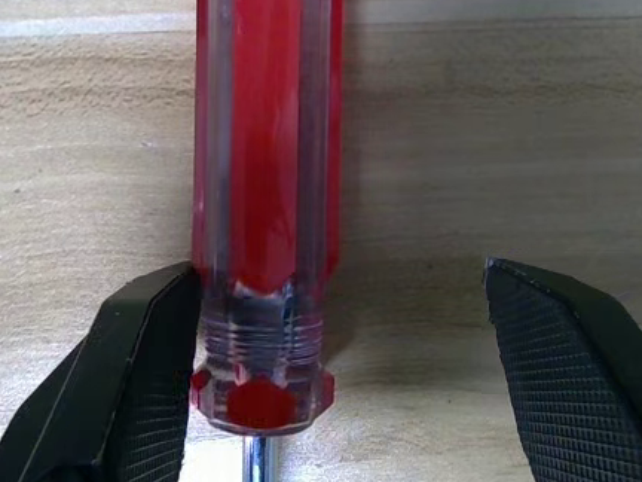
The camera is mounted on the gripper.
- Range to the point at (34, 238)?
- About 0.105 metres.
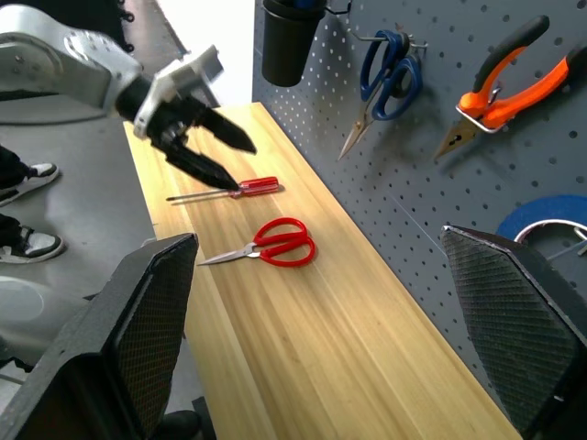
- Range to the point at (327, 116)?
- About 0.568 metres.
